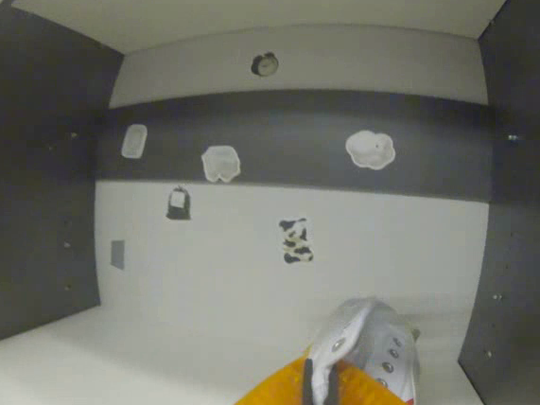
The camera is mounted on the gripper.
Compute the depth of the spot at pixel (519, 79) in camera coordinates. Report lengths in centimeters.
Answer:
17.3 cm
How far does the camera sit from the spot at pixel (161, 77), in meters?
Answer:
0.356 m
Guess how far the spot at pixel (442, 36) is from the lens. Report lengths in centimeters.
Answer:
26.4 cm
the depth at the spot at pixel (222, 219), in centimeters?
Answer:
32.4 cm
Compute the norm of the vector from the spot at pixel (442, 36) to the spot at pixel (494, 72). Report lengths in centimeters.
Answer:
8.6 cm
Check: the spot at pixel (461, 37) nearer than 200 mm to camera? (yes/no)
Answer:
No
